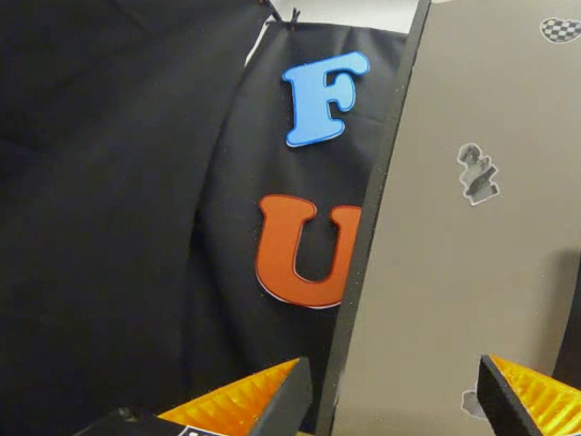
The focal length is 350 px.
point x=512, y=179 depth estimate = 0.246 metres
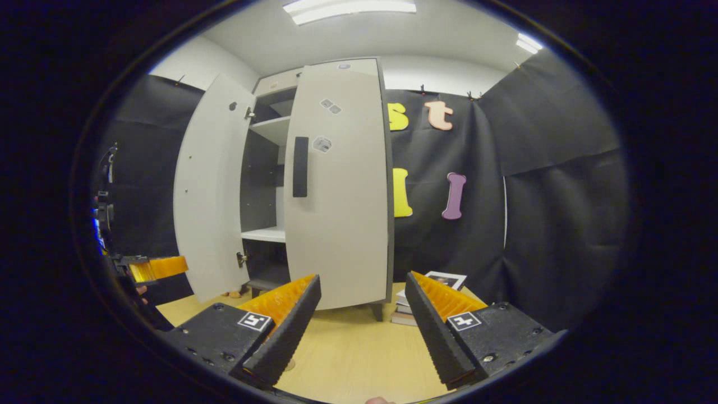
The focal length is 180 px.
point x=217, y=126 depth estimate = 0.365 metres
